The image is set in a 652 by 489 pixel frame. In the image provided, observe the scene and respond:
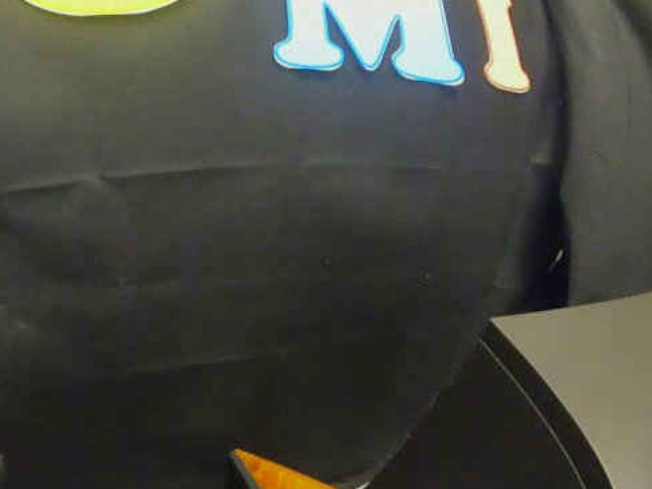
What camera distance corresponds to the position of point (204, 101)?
0.59 meters

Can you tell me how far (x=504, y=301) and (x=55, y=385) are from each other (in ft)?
3.42

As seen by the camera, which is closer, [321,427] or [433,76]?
[433,76]

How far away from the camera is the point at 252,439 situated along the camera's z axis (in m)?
0.84

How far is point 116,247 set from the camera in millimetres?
581

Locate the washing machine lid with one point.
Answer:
[616, 389]

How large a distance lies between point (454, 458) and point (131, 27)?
65.5 centimetres

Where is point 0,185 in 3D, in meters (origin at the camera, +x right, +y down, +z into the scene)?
(-0.413, -0.103, 0.460)

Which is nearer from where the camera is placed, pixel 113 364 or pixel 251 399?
pixel 113 364

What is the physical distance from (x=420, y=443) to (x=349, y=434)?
79.2 cm

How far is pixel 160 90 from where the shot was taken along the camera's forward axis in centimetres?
55.7

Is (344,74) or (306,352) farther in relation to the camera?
(306,352)

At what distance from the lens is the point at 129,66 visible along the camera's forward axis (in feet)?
1.72

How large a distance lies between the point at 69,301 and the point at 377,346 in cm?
62.0

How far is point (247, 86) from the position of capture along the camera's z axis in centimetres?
61.6

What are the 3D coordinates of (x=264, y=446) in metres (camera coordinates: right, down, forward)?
(-0.098, 0.495, 0.865)

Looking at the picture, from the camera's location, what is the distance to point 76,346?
577mm

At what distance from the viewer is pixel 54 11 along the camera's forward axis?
44.2 cm
